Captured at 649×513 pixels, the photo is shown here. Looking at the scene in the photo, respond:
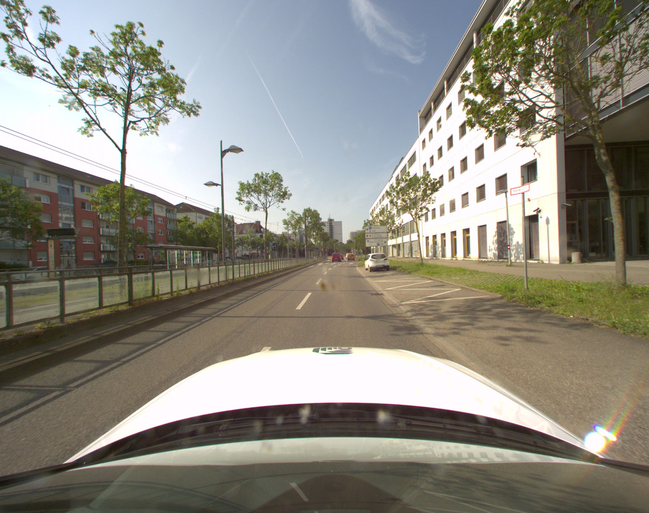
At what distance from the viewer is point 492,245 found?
20.1 m

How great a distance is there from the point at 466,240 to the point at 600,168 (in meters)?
20.7

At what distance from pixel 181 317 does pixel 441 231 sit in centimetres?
2992

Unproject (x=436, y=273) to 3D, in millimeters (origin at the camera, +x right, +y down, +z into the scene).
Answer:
(6146, 1034, 13868)

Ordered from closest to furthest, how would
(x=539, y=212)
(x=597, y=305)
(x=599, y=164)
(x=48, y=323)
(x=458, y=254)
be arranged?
(x=48, y=323)
(x=597, y=305)
(x=599, y=164)
(x=539, y=212)
(x=458, y=254)

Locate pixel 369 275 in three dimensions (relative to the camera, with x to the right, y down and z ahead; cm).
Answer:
(287, 141, 1697)

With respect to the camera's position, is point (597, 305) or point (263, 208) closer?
point (597, 305)

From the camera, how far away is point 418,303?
7378mm

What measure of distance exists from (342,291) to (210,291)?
5234 millimetres

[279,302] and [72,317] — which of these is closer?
[72,317]

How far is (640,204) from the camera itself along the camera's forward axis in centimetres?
1597

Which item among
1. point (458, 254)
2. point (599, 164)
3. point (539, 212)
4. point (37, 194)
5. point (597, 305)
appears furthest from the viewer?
point (37, 194)

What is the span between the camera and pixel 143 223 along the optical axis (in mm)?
50020

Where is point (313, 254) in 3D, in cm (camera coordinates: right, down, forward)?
(-301, -2, 4689)

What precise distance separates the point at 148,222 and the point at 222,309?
2340 inches

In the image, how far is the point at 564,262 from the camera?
13.9 m

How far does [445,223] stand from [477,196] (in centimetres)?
696

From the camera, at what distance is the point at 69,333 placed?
14.3 ft

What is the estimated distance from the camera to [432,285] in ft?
34.6

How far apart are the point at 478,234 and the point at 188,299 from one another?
23.3 m

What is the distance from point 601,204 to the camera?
48.6 feet

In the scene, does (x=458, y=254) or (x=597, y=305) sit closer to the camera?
(x=597, y=305)

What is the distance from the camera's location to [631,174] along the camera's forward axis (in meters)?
14.7
